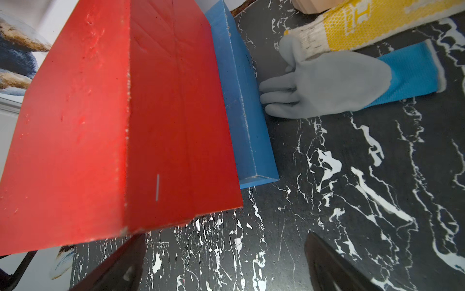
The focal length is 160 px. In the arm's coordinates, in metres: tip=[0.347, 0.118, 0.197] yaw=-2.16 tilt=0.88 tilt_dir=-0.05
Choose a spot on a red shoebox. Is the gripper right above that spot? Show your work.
Red shoebox: at (120, 162)
Going straight down, the gripper lands at: (292, 212)
Gap right in the image: about -0.022 m
Gap up in the image: about 0.036 m
Image right, in the arm's axes = (cos(yaw), sin(yaw)) = (cos(-2.16), sin(-2.16)) = (-0.556, -0.831)
Image up, in the arm's axes = (-sin(yaw), cos(yaw)) = (0.831, -0.556)
Move = gap right * image right + gap up * image up = -0.022 * (-0.556, -0.831) + 0.036 * (0.831, -0.556) = (0.042, -0.002) m
Goal = tip + move = (0.347, 0.118) + (0.042, -0.002) = (0.389, 0.116) m
Length of the move = sqrt(0.042^2 + (-0.002)^2) = 0.042 m
Lined up (within 0.02 m)? 0.042 >= 0.02, so no
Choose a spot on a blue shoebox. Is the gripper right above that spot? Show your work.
Blue shoebox: at (257, 172)
Going straight down, the gripper lands at: (292, 212)
Gap right in the image: about -0.008 m
Gap up in the image: about 0.044 m
Image right, in the arm's axes = (cos(yaw), sin(yaw)) = (cos(-2.16), sin(-2.16)) = (-0.556, -0.831)
Image up, in the arm's axes = (-sin(yaw), cos(yaw)) = (0.831, -0.556)
Move = gap right * image right + gap up * image up = -0.008 * (-0.556, -0.831) + 0.044 * (0.831, -0.556) = (0.041, -0.018) m
Goal = tip + move = (0.347, 0.118) + (0.041, -0.018) = (0.388, 0.100) m
Length of the move = sqrt(0.041^2 + (-0.018)^2) = 0.045 m
Lined up (within 0.02 m)? 0.045 >= 0.02, so no
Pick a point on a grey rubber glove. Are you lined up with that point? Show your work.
Grey rubber glove: at (335, 83)
Going straight down, the gripper lands at: (292, 212)
Gap right in the image: about 0.077 m
Gap up in the image: about 0.165 m
Image right, in the arm's axes = (cos(yaw), sin(yaw)) = (cos(-2.16), sin(-2.16)) = (-0.556, -0.831)
Image up, in the arm's axes = (-sin(yaw), cos(yaw)) = (0.831, -0.556)
Move = gap right * image right + gap up * image up = 0.077 * (-0.556, -0.831) + 0.165 * (0.831, -0.556) = (0.094, -0.156) m
Goal = tip + move = (0.347, 0.118) + (0.094, -0.156) = (0.441, -0.038) m
Length of the move = sqrt(0.094^2 + (-0.156)^2) = 0.182 m
Lined up (within 0.02 m)? 0.182 >= 0.02, so no
